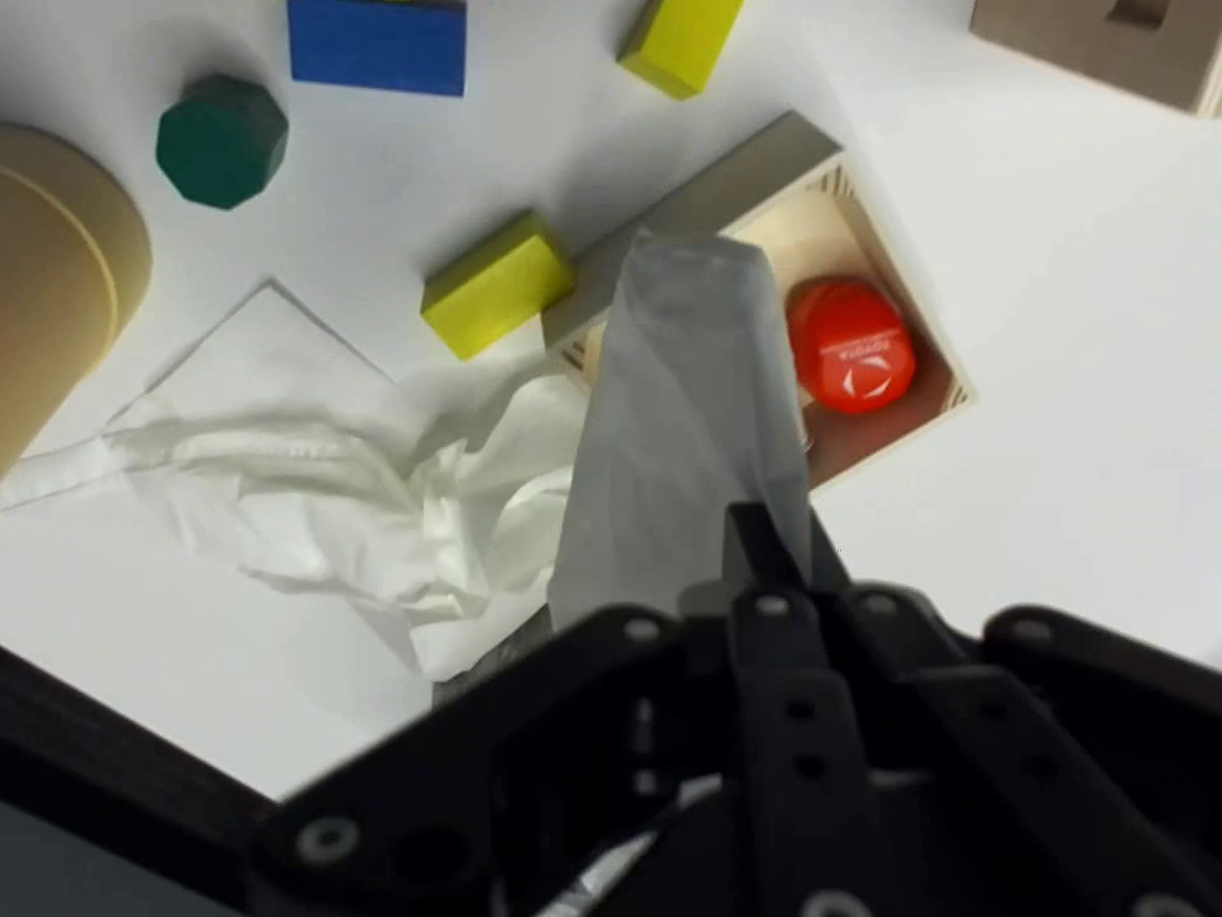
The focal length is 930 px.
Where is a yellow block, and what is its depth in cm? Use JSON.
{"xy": [508, 278], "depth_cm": 38.0}
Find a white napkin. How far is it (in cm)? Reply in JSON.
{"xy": [383, 504], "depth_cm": 39.8}
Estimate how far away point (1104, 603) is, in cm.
56.4
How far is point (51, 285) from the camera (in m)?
0.306
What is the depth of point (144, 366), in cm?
41.2
